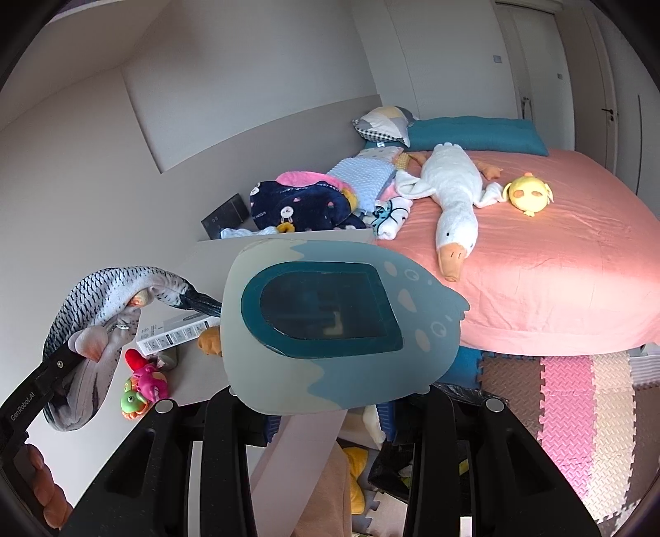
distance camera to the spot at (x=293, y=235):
46 cm
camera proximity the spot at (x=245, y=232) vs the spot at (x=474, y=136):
the spot at (x=245, y=232)
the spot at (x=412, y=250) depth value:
77 cm
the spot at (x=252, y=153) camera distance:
79 cm
